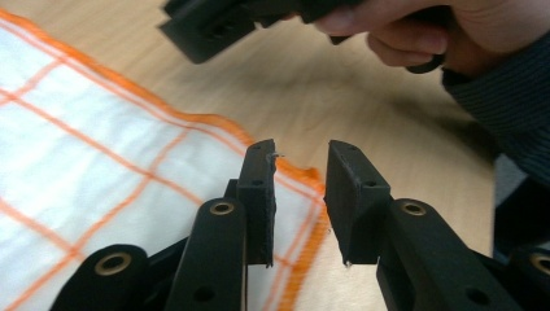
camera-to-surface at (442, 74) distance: 174 millimetres
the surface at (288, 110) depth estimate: 191 millimetres
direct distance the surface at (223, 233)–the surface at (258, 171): 23 millimetres
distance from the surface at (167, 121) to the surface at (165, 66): 55 millimetres
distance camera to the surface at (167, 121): 164 millimetres
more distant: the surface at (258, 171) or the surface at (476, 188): the surface at (476, 188)
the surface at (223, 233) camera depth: 63 millimetres
